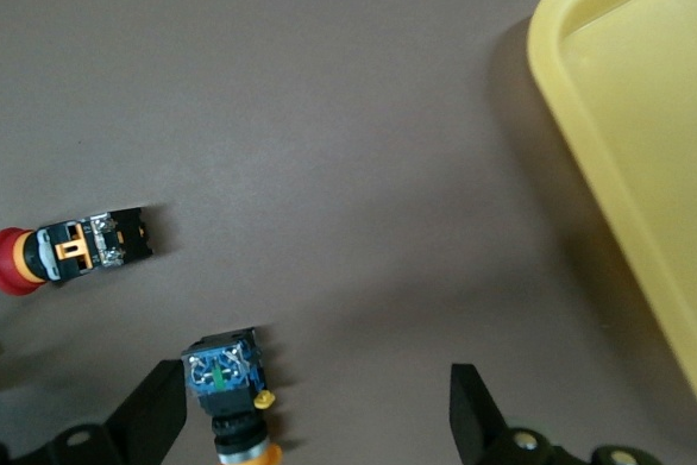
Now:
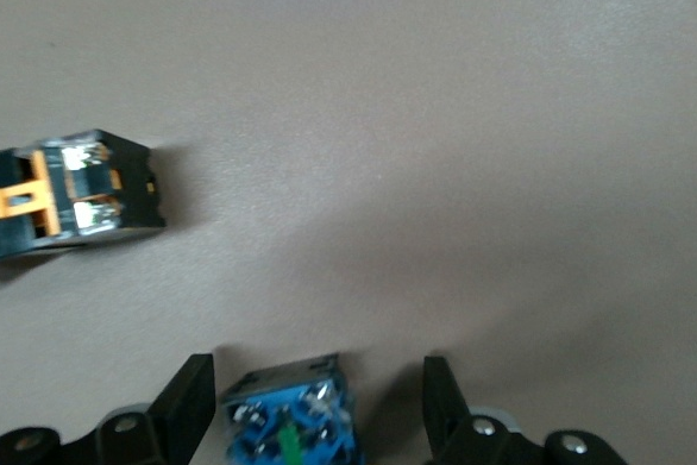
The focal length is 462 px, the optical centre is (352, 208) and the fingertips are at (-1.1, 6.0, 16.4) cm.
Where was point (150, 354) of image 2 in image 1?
[147, 325]
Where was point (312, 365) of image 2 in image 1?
[234, 335]
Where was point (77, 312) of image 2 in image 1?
[104, 301]
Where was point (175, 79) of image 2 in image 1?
[154, 164]
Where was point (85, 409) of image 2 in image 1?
[112, 356]
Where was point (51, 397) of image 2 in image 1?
[93, 349]
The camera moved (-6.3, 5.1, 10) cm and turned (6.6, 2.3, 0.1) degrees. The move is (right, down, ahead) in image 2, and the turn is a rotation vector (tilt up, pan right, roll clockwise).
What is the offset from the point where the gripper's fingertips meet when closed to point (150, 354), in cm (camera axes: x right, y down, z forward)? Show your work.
In image 1: (147, 325)
Lens distortion: small
With the camera's turn undone = (147, 325) rotated by (-6.6, -2.3, -0.1) degrees = (116, 387)
Parallax in x = 116 - 150 = -34 px
Pixels from centre = 116 - 352 = -236 px
Depth = (focal length × move right - pixels from centre × move ahead) / parallax = (462 × (-6.3) - (-236) × 10) / (-34) = (-2910.6 - (-2360)) / (-34) = -550.6 / (-34) = 16.2 cm
Right of the camera = (x - centre x) × depth / focal length = (150 - 352) × 16.2 / 462 = -7.1 cm
Down from the camera = (y - centre y) × depth / focal length = (354 - 208) × 16.2 / 462 = 5.1 cm
Offset = (right, down, depth) - fingertips = (-7.1, 5.1, 16.2) - (-1.1, 6.0, 16.4) = (-6.0, -0.9, -0.2) cm
Between the fingers? no
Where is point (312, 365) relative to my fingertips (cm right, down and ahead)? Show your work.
In image 1: (234, 335)
Lens distortion: small
With the camera's turn undone = (234, 335) rotated by (-6.6, -2.3, -0.1) degrees = (209, 396)
Parallax in x = 209 - 312 = -103 px
Pixels from centre = 209 - 352 = -143 px
Depth = (focal length × move right - pixels from centre × move ahead) / parallax = (462 × (-6.3) - (-143) × 10) / (-103) = (-2910.6 - (-1430)) / (-103) = -1480.6 / (-103) = 14.4 cm
Right of the camera = (x - centre x) × depth / focal length = (312 - 352) × 14.4 / 462 = -1.2 cm
Down from the camera = (y - centre y) × depth / focal length = (365 - 208) × 14.4 / 462 = 4.9 cm
Offset = (right, down, depth) - fingertips = (-1.2, 4.9, 14.4) - (-1.1, 6.0, 16.4) = (-0.1, -1.1, -2.0) cm
Between the fingers? maybe
